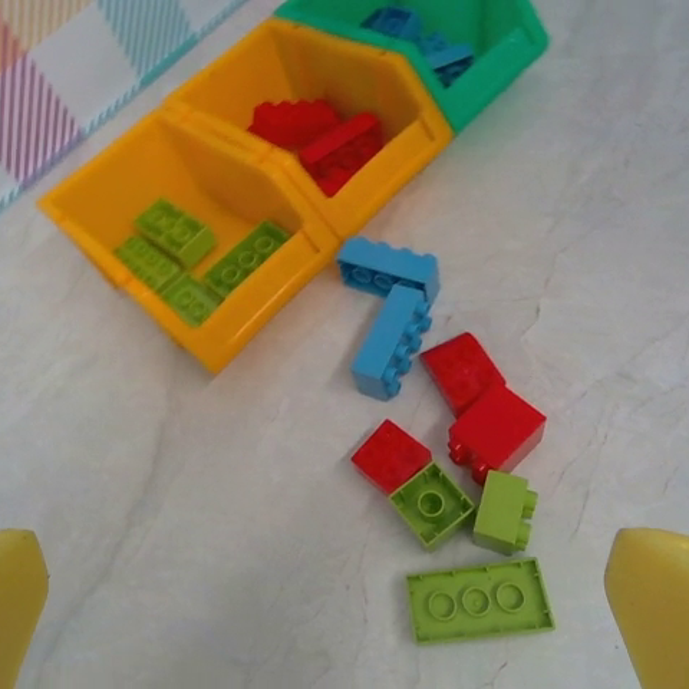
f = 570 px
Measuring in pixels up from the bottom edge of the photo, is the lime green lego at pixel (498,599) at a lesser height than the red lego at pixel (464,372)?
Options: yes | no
yes
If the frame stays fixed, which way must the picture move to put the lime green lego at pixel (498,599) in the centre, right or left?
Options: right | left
left
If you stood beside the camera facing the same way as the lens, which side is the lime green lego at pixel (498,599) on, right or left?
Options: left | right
right
